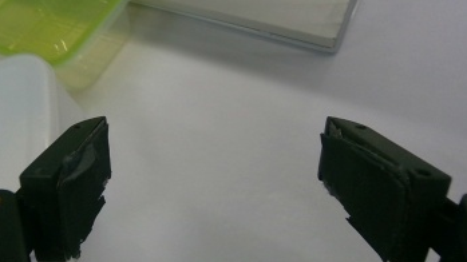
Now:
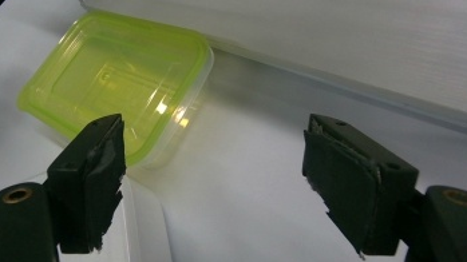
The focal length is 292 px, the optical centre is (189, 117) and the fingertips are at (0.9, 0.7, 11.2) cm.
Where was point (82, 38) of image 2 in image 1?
out of view
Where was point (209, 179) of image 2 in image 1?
[125, 95]
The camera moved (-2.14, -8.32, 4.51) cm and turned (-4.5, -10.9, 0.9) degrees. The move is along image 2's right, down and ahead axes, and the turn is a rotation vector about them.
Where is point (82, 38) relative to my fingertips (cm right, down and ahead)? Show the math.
Match in image 1: out of view, so can't triangulate
Depth ≈ 26.5 cm
Right of the camera = (x − centre x) × depth / focal length = (82 − 189) × 26.5 / 292 = -9.7 cm
Down from the camera = (y − centre y) × depth / focal length = (38 − 117) × 26.5 / 292 = -7.2 cm
Offset = (right, down, depth) − fingertips = (-9.7, -7.2, 26.5) − (0.9, 0.7, 11.2) = (-10.6, -7.9, 15.3) cm
Would the fingertips close on that exact spot? no
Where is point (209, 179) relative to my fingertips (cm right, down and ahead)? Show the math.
Match in image 1: (125, 95)
Lens distortion: small
Corrected for the turn = (125, 95) rotated by (4.5, 10.9, -0.9) degrees = (181, 73)
Disparity in y = 73 − 179 = -106 px
Pixels from centre = 73 − 117 = -44 px
Depth = (focal length × move down − pixels from centre × move ahead) / disparity = (292 × (-8.32) − (-44) × 4.51) / (-106) = (-2429.44 − (-198.44)) / (-106) = -2231 / (-106) = 21.0 cm
Right of the camera = (x − centre x) × depth / focal length = (209 − 189) × 21.0 / 292 = 1.4 cm
Down from the camera = (y − centre y) × depth / focal length = (179 − 117) × 21.0 / 292 = 4.5 cm
Offset = (right, down, depth) − fingertips = (1.4, 4.5, 21.0) − (0.9, 0.7, 11.2) = (0.5, 3.8, 9.8) cm
Would the fingertips close on that exact spot? no
